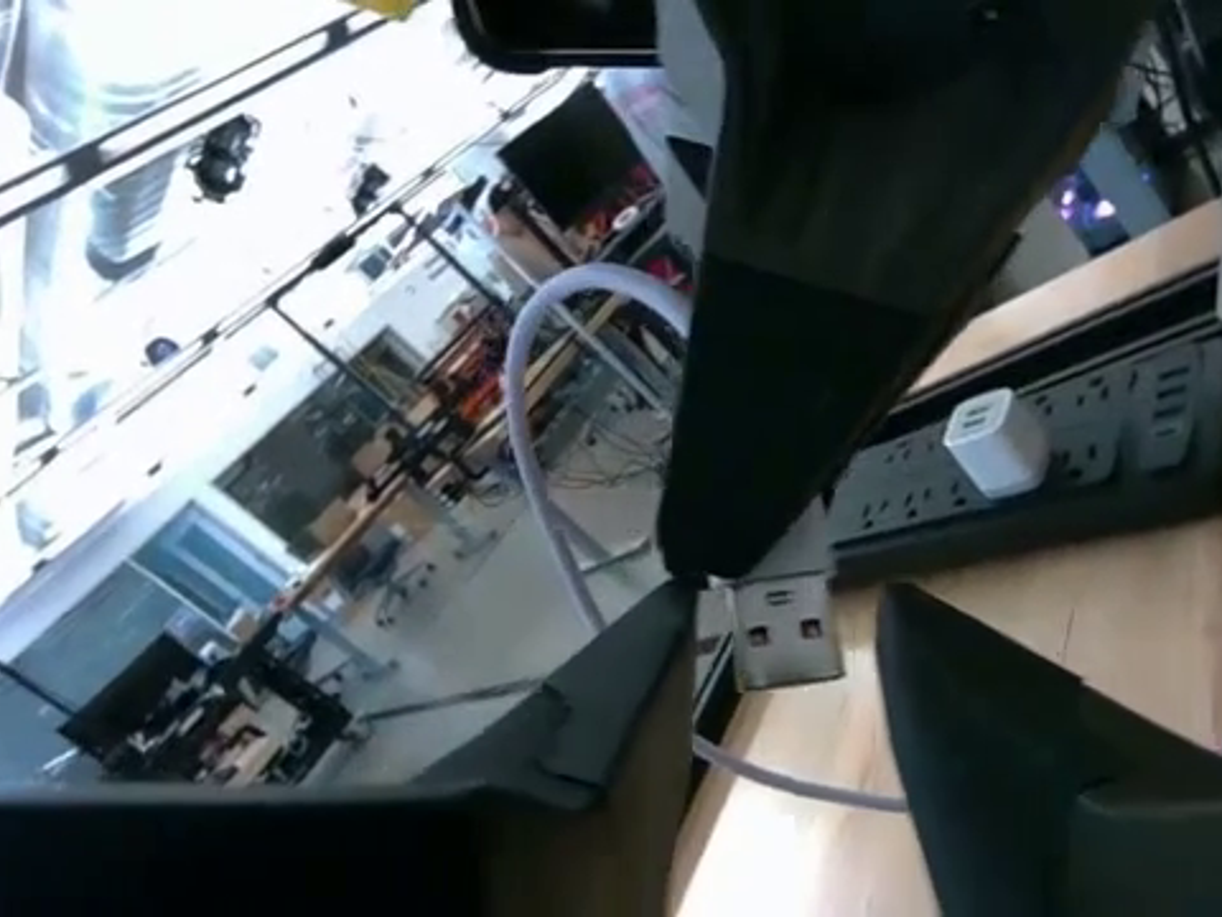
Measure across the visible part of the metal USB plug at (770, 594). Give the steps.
Actual size ≈ 1.3 cm
Opposite edges: (725, 599), (829, 588)
Size in the image = √((829 − 725)² + (599 − 588)²) = 105 px
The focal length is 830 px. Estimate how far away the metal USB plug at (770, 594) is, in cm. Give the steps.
Depth = focal length × actual size / size in the image = 830 × 1.3 / 105 = 10.3 cm
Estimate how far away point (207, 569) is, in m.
4.038
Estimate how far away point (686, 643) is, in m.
0.082
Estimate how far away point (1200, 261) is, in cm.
46.5
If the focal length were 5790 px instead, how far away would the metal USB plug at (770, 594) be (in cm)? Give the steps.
Depth = focal length × actual size / size in the image = 5790 × 1.3 / 105 = 71.7 cm
